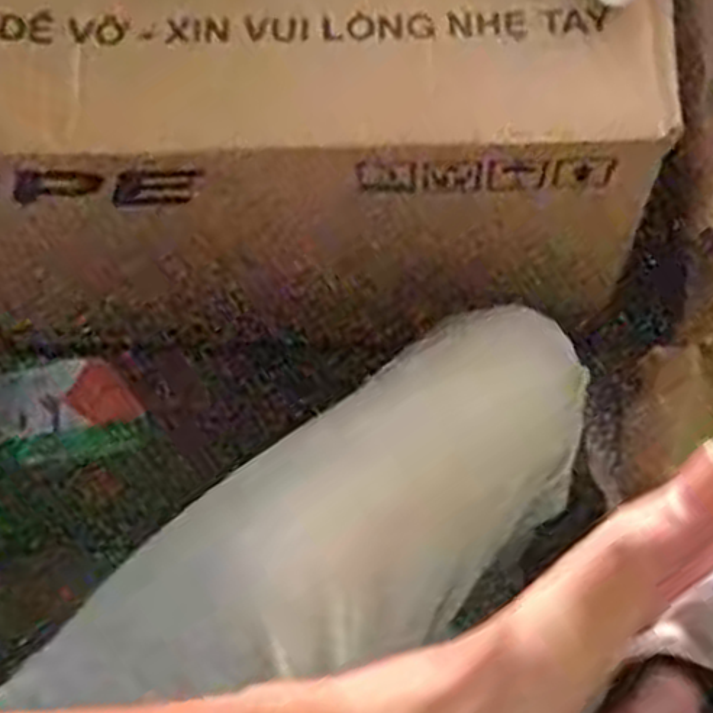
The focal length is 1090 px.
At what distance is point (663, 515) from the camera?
24.9 centimetres

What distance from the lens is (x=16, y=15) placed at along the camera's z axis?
2.097 ft

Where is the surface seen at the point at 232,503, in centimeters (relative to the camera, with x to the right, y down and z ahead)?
(-6.6, 8.1, 59.5)

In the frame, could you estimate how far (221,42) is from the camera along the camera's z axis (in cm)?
64.5

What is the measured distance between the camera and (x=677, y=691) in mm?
254

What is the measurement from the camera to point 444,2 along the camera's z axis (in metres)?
0.643

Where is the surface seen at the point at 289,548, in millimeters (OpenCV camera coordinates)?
(-34, 101, 568)

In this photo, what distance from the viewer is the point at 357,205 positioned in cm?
64.2

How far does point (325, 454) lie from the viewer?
600mm

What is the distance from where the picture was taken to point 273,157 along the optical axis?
2.077ft

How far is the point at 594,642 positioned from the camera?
25.2cm

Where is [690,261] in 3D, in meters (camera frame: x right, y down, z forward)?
(0.241, -0.067, 0.768)
